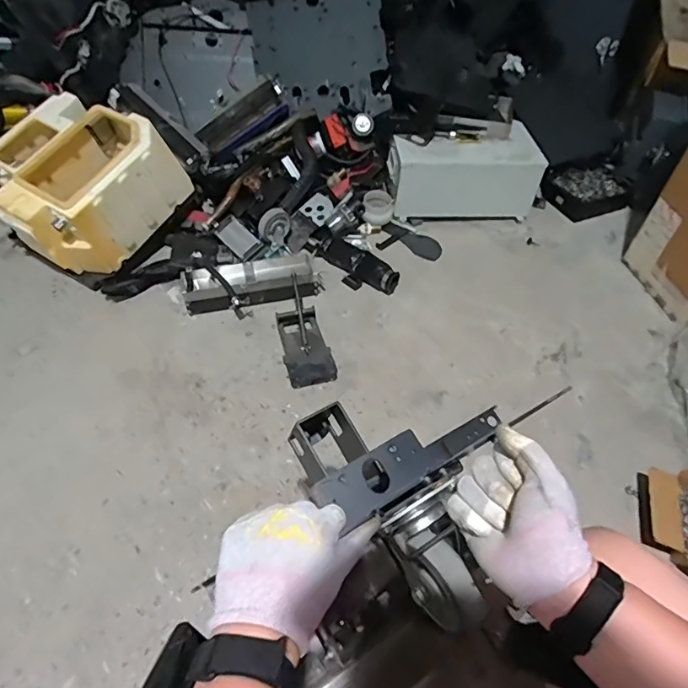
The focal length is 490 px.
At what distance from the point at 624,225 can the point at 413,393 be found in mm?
893

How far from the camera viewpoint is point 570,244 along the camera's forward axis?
143.5 cm

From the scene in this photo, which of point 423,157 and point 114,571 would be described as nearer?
point 114,571

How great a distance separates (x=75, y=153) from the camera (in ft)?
4.221

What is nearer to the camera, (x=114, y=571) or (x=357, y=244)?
(x=114, y=571)

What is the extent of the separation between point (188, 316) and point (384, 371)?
0.520 m

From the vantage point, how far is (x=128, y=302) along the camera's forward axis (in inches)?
50.13

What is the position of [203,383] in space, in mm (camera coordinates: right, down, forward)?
(-323, 90, 1137)

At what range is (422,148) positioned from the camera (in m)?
1.411

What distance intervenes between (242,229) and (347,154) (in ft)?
1.342

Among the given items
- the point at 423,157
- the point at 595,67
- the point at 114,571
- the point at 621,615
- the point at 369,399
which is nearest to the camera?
the point at 621,615

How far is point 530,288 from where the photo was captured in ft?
4.402

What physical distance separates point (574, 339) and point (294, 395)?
72.5 cm

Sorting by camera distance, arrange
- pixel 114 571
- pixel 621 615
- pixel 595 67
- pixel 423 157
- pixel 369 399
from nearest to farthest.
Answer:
pixel 621 615
pixel 114 571
pixel 369 399
pixel 423 157
pixel 595 67

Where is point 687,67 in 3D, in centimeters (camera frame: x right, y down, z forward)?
(96.0, -77.4, 138.0)

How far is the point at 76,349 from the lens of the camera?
3.911 ft

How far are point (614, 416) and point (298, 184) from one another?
1.037m

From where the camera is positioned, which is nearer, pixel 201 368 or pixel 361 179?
pixel 201 368

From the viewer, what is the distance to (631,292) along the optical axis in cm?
133.8

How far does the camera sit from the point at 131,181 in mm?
1211

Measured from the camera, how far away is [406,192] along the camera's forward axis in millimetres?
1449

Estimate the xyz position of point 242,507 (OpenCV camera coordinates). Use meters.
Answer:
(-0.195, 0.314, 0.946)

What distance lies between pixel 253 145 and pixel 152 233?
43.6cm
